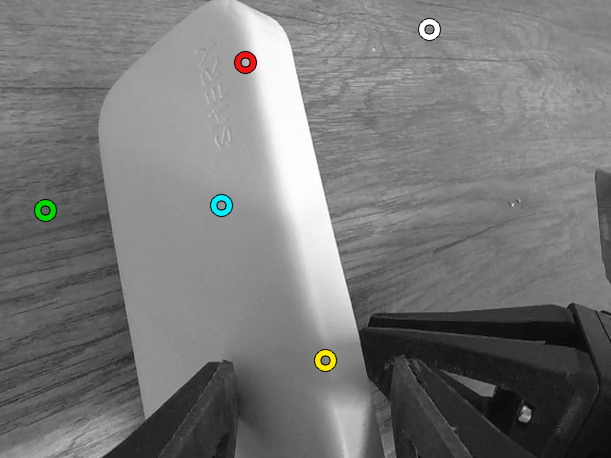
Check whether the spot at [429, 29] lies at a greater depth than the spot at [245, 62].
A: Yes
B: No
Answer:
A
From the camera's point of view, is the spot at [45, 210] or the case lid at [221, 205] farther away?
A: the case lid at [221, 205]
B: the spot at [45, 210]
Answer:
B
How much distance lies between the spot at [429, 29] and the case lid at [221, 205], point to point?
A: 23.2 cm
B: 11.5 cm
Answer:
A
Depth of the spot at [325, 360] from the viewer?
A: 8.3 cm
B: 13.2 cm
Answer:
A
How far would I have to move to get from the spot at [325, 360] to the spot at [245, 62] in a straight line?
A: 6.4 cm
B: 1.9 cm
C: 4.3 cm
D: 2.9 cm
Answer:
A
